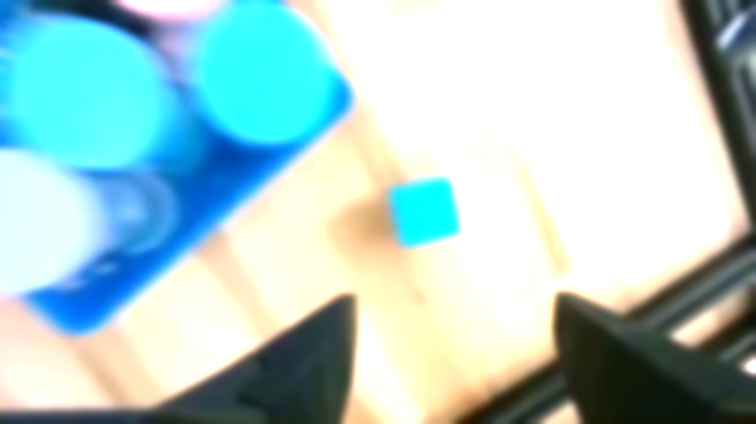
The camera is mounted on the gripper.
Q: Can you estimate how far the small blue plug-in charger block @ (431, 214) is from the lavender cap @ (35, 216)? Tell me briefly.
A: I'd say 17 cm.
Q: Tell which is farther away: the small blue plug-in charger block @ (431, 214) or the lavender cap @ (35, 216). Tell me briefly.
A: The small blue plug-in charger block, it's more distant.
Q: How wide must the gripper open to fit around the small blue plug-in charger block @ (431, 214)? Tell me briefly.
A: Around 3 cm, I'd say.
